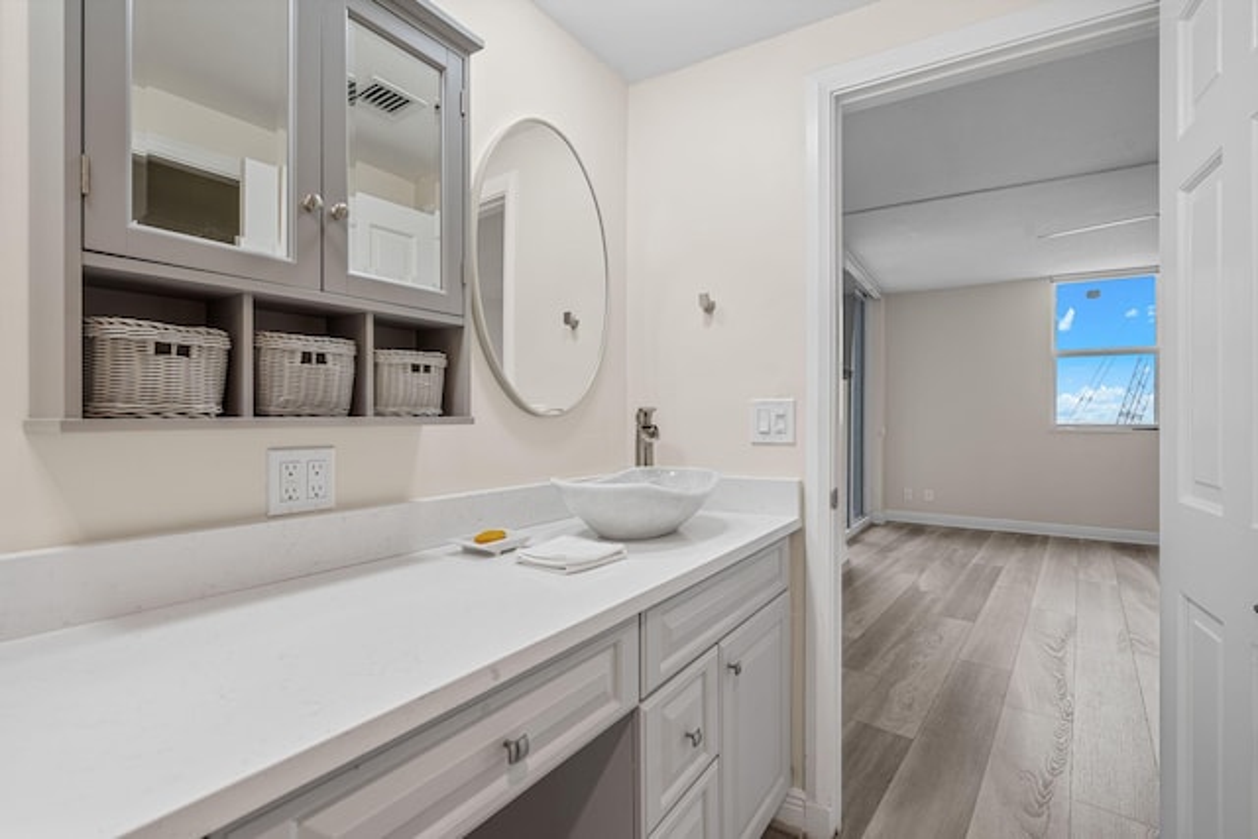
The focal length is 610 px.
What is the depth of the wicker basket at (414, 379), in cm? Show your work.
Endpoints: (374, 382), (445, 382)
Real size ≈ 13.7 cm
Size in the image = 445 - 374 = 71 px
Depth = focal length * real size / size in the image = 610 * 13.7 / 71 = 117.7 cm
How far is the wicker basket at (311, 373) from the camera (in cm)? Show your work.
Endpoints: (255, 372), (356, 372)
Real size ≈ 16.5 cm
Size in the image = 356 - 255 = 101 px
Depth = focal length * real size / size in the image = 610 * 16.5 / 101 = 99.7 cm
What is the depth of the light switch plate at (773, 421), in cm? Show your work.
Endpoints: (773, 398), (773, 445)
Real size ≈ 13.5 cm
Size in the image = 445 - 398 = 47 px
Depth = focal length * real size / size in the image = 610 * 13.5 / 47 = 175.2 cm
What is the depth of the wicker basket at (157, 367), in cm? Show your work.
Endpoints: (83, 366), (228, 366)
Real size ≈ 19.3 cm
Size in the image = 228 - 83 = 145 px
Depth = focal length * real size / size in the image = 610 * 19.3 / 145 = 81.2 cm
